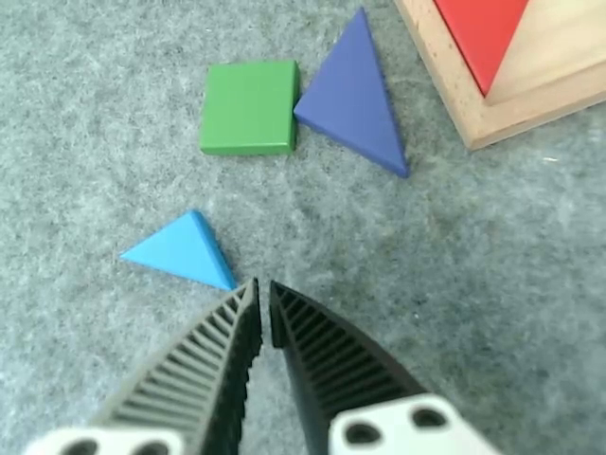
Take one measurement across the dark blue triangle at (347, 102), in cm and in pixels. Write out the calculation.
Real size ≈ 3.5 cm
Edges: (297, 118), (386, 91)
Size in the image = sqrt((386 - 297)^2 + (118 - 91)^2) = 93 px
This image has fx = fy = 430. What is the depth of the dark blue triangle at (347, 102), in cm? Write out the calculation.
Distance from the camera = focal length * real size / size in the image = 430 * 3.5 / 93 = 16.2 cm
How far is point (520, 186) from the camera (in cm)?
15.3
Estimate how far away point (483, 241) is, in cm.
15.2
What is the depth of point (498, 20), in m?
0.156
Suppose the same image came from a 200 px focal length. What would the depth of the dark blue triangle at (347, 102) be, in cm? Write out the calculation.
Distance from the camera = focal length * real size / size in the image = 200 * 3.5 / 93 = 7.5 cm
